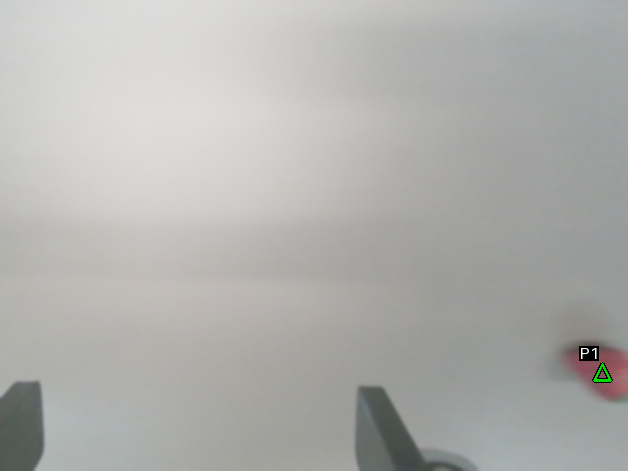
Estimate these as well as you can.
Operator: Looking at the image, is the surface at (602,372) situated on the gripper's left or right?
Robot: right
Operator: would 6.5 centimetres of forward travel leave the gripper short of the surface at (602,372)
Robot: Yes
